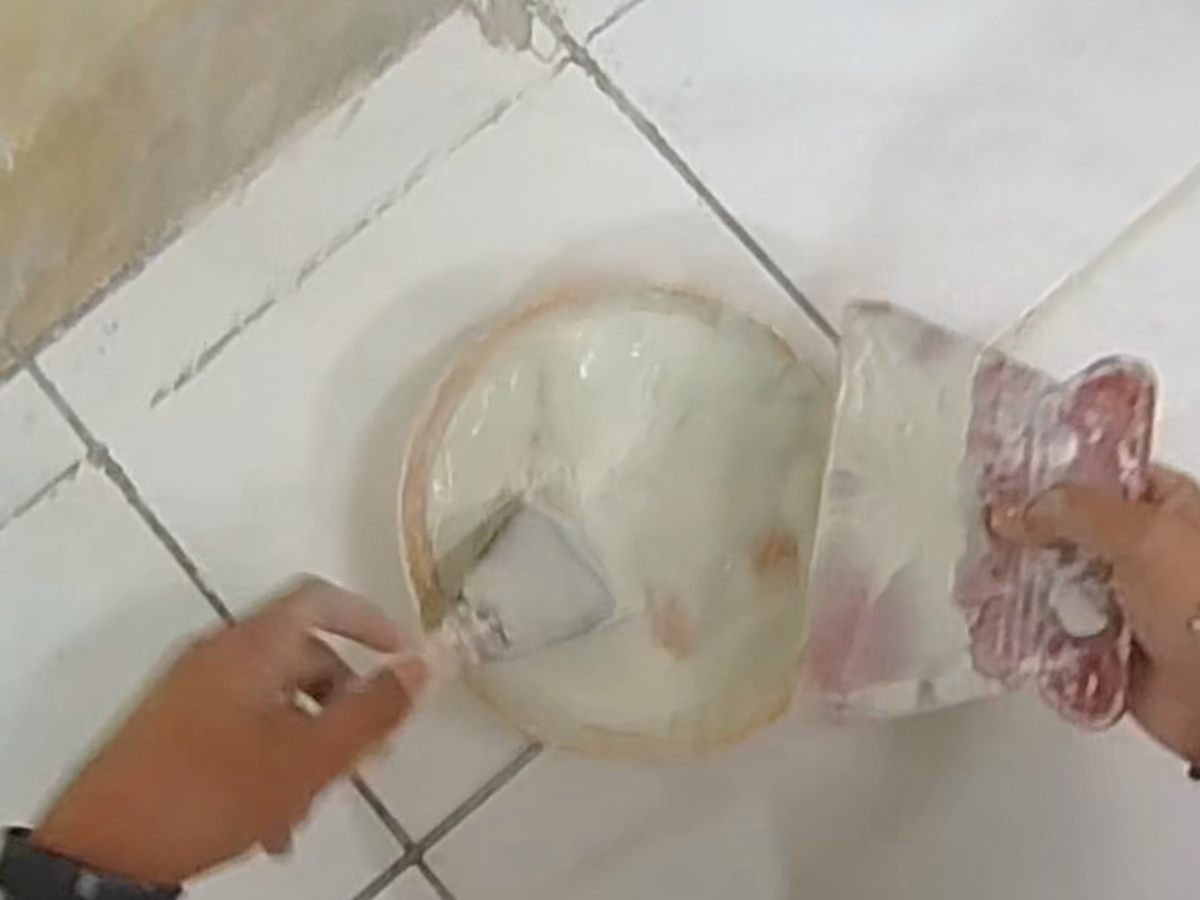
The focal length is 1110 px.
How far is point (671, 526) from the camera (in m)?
0.475
